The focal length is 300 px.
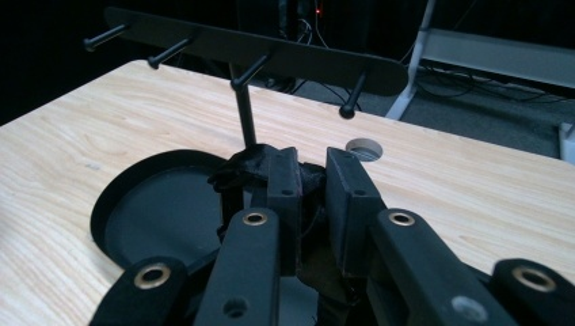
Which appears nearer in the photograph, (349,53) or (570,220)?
(349,53)

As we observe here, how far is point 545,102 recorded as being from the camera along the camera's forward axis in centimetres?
155.7

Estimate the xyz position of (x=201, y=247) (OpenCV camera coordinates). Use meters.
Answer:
(-0.086, 0.086, 0.297)

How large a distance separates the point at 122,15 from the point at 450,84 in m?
1.881

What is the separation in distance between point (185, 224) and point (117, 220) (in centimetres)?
8.1

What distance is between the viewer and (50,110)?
510 mm

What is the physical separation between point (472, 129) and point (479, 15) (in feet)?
1.957

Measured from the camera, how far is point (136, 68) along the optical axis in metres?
0.615

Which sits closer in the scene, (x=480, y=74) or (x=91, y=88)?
(x=91, y=88)

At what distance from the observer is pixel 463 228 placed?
302 mm

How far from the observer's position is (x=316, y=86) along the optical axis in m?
1.789

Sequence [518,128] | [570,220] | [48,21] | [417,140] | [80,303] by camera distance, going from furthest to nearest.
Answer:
1. [518,128]
2. [48,21]
3. [417,140]
4. [570,220]
5. [80,303]

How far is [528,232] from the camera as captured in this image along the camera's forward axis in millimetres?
295

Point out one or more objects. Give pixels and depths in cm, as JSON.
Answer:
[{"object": "tray", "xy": [102, 209], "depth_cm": 32.1}, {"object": "peg rack", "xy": [271, 50], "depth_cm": 19.5}]

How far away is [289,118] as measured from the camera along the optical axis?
45.8cm

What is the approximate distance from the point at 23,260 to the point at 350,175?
1.220ft

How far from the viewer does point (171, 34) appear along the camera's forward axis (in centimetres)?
22.4

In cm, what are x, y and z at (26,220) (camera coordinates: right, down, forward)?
(-30.1, 6.7, 33.8)
